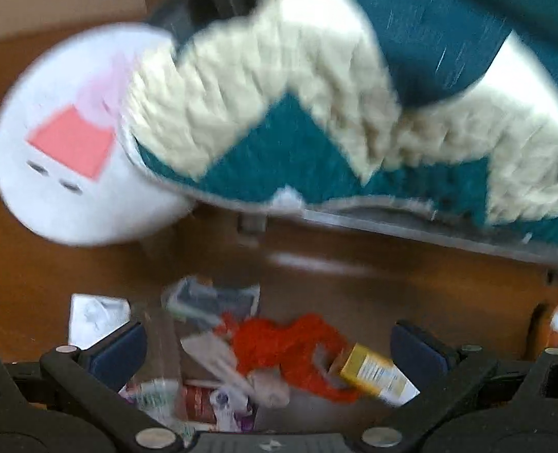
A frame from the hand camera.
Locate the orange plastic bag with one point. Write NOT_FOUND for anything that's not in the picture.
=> [294, 347]
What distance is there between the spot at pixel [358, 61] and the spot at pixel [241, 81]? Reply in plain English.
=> roughly 68 millimeters
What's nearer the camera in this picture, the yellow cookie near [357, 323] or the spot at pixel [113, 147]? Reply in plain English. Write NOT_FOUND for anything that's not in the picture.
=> NOT_FOUND
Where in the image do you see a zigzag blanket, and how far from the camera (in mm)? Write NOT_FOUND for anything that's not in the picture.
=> [376, 95], 214 millimeters
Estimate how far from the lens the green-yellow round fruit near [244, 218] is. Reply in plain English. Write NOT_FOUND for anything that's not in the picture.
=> NOT_FOUND
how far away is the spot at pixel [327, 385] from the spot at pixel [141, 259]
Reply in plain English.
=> 299 millimeters or so.
